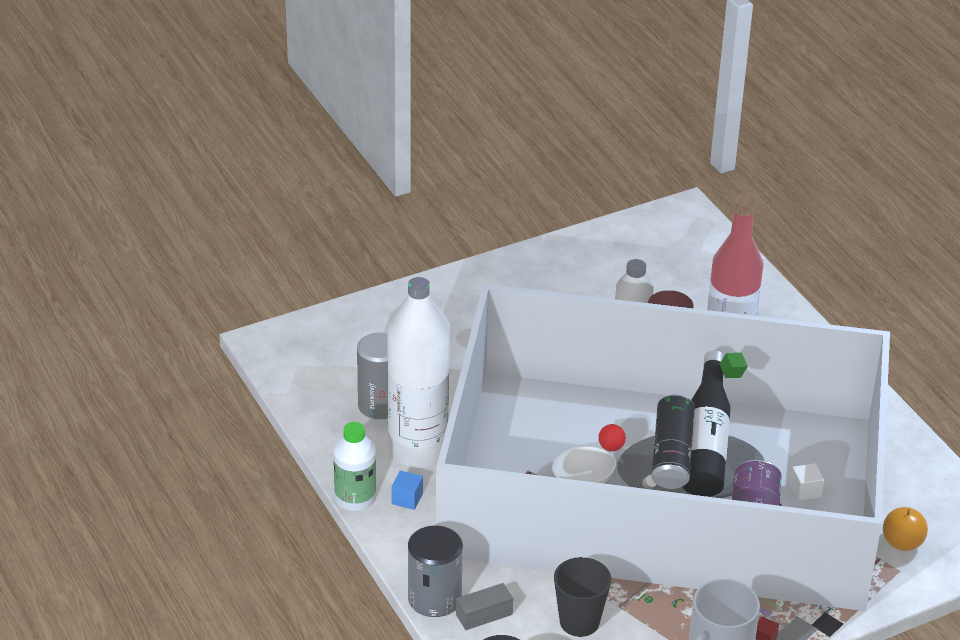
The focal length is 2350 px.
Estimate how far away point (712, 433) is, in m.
3.319
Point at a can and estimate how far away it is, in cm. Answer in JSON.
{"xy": [434, 570], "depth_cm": 313.4}
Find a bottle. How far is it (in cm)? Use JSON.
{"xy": [418, 378], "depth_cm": 331.0}
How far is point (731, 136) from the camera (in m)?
5.087
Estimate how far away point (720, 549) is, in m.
3.191
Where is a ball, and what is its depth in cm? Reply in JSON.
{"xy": [612, 437], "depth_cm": 338.7}
